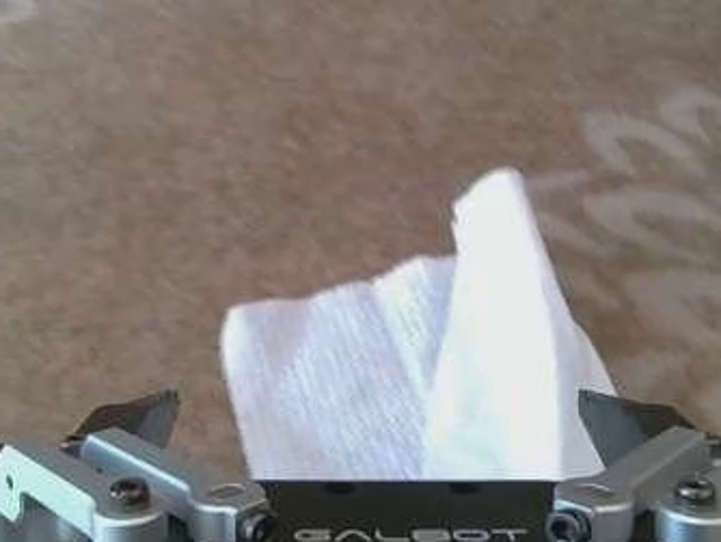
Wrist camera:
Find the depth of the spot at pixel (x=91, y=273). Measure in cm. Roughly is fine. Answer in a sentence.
In this image, the depth of the spot at pixel (x=91, y=273) is roughly 34 cm.
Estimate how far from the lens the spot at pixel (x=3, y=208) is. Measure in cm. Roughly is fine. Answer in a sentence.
The camera is separated from the spot at pixel (x=3, y=208) by 37 cm.
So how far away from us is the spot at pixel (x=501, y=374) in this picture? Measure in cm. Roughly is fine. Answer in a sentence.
In camera coordinates, the spot at pixel (x=501, y=374) has a depth of 28 cm.
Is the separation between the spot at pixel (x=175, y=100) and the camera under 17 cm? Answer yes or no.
no
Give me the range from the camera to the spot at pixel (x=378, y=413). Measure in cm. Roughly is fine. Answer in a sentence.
Along the camera's viewing axis, the spot at pixel (x=378, y=413) is 28 cm out.
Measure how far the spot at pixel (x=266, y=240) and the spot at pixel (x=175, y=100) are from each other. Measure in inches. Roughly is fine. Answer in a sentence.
In the real scene, the spot at pixel (x=266, y=240) and the spot at pixel (x=175, y=100) are separated by 4 in, point to point.
